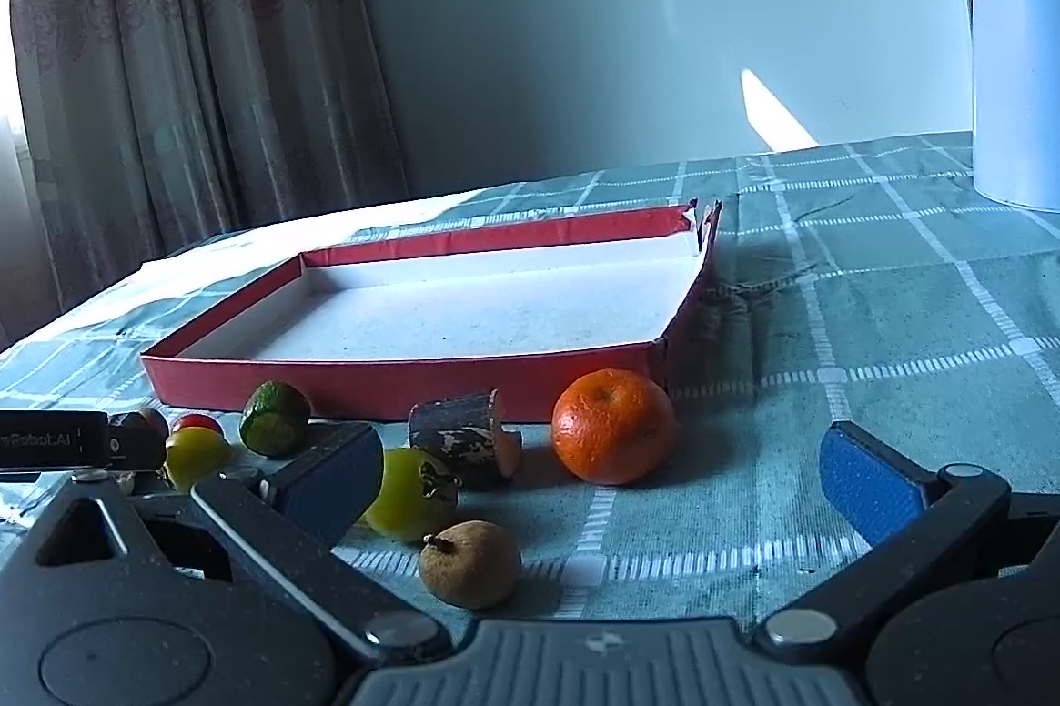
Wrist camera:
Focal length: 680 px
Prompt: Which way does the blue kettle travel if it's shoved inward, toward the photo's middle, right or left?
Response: left

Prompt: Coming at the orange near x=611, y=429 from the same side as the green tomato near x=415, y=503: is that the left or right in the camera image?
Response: left

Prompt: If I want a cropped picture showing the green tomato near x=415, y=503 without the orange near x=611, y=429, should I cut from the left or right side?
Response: right

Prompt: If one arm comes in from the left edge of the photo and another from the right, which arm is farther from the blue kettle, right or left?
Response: left

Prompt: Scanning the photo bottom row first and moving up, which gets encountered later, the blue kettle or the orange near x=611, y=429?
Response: the blue kettle

